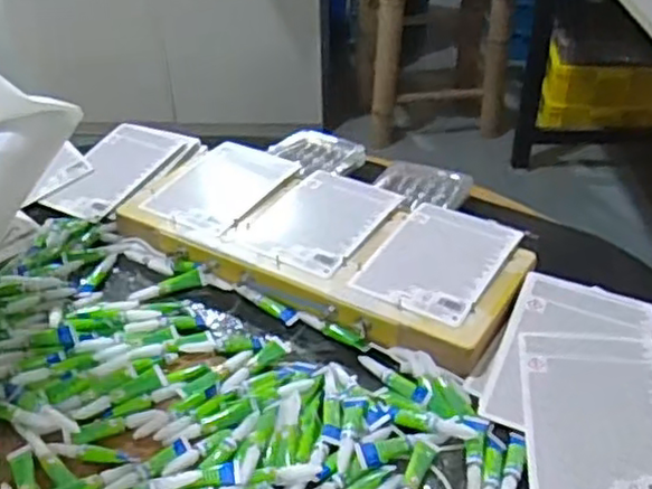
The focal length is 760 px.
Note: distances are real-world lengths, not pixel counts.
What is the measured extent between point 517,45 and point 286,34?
2.419 feet

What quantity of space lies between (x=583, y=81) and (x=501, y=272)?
6.638 feet

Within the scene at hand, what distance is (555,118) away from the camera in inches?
104.77

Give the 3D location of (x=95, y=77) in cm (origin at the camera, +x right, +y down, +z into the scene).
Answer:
(-79.3, -57.1, 259.6)

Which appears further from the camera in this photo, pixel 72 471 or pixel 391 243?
pixel 391 243

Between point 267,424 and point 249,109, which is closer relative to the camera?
point 267,424

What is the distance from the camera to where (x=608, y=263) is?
0.828 metres

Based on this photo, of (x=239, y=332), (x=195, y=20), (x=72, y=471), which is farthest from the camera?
(x=195, y=20)

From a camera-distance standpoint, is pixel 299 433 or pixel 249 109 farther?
pixel 249 109

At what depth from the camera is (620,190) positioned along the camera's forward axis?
252.7cm

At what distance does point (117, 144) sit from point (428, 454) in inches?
23.03

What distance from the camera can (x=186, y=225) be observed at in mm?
814

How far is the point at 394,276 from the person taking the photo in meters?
0.736

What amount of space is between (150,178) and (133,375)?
0.323m

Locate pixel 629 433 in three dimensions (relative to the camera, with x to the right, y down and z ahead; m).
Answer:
(0.240, 0.151, 0.611)

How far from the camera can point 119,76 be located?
2.601 metres

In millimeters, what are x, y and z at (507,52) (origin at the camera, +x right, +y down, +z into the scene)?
(586, -624, 2543)

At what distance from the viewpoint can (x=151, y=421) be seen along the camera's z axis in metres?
0.611

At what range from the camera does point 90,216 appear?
866 millimetres

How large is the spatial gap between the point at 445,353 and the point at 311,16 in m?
1.964

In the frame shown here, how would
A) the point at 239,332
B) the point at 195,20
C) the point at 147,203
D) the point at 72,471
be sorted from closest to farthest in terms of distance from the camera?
the point at 72,471 → the point at 239,332 → the point at 147,203 → the point at 195,20

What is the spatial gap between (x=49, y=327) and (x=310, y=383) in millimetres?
246

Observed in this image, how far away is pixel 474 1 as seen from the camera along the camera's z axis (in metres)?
2.591
